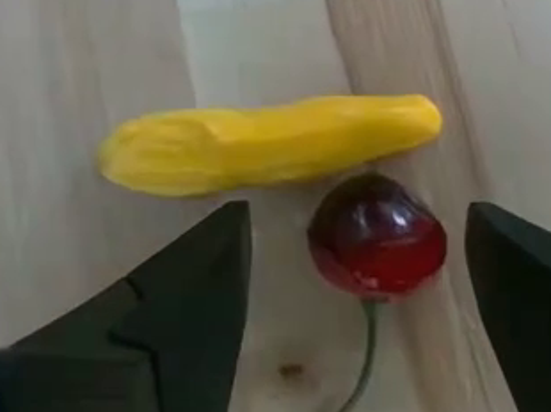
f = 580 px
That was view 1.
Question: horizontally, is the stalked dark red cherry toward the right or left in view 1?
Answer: right

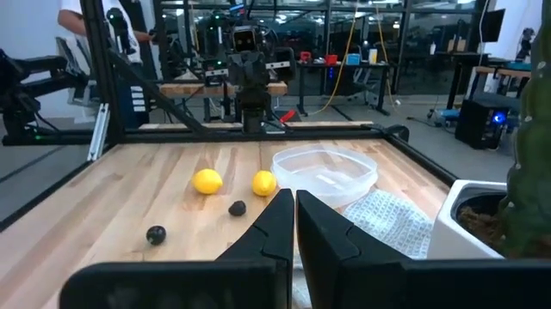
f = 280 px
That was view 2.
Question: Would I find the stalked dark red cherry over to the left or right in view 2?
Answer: left

